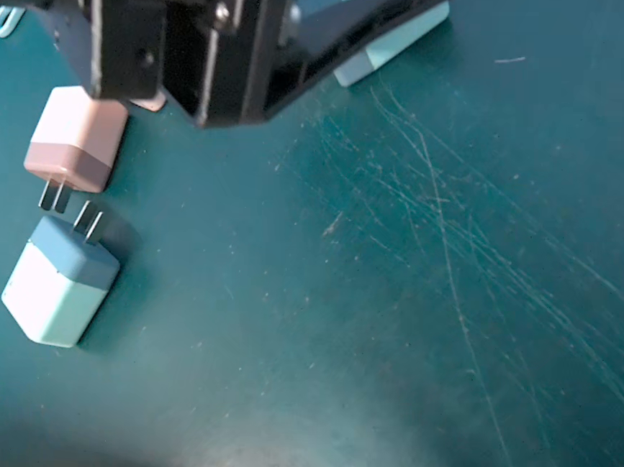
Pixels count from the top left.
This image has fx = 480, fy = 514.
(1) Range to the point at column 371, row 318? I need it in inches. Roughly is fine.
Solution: I'd estimate 6 in.
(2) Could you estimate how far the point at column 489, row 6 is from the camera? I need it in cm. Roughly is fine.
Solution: That's 19 cm.
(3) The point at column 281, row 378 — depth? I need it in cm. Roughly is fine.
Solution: About 17 cm from the camera.
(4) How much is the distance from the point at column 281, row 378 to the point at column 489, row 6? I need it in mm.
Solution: I'd say 144 mm.
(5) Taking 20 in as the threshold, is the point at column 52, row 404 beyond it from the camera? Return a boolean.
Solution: false
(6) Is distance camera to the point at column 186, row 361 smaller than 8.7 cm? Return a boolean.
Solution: false
